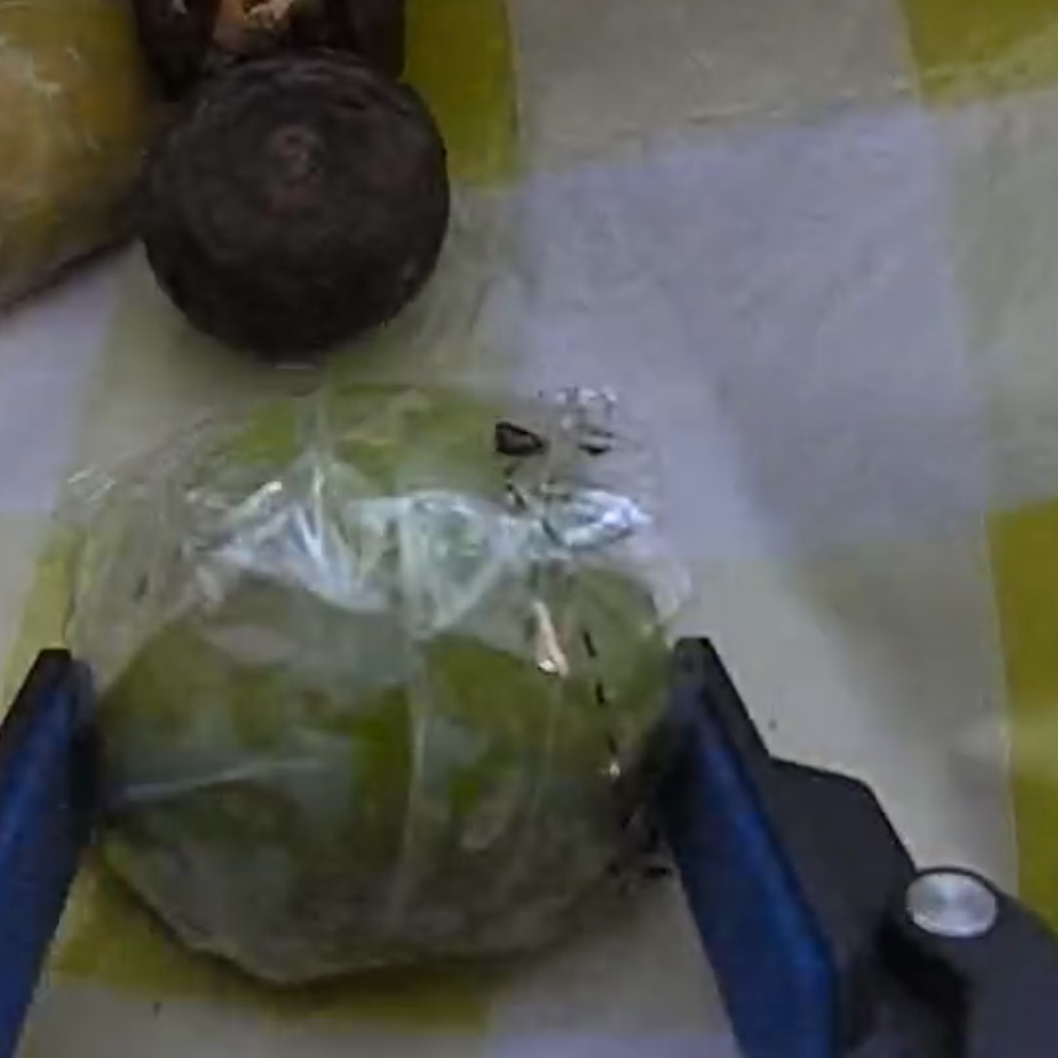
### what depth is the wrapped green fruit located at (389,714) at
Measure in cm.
approximately 9.3cm

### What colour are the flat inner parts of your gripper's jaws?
Blue

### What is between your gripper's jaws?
A round item wrapped in clear plastic is between the jaws.

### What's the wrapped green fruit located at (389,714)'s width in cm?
approximately 5.0cm

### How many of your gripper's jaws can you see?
Two gripper jaws are visible.

